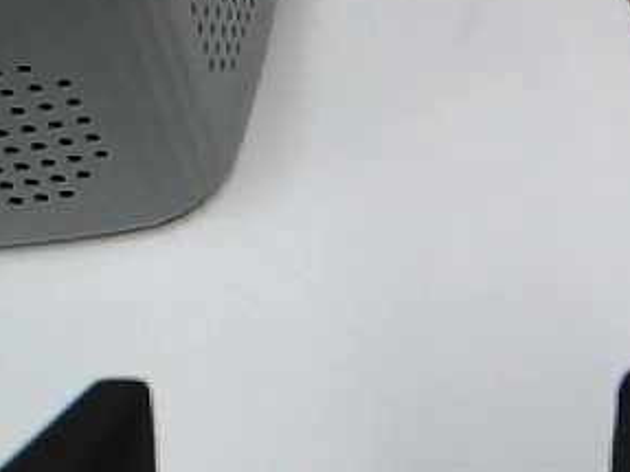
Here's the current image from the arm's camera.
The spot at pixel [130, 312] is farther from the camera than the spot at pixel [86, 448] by 34.9 cm.
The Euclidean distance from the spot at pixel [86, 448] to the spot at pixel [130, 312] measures 35.4 cm.
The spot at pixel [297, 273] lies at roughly 44.7 cm from the camera.
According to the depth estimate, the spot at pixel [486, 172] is 46.2 cm from the camera.
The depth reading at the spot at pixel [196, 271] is 45.7 cm.
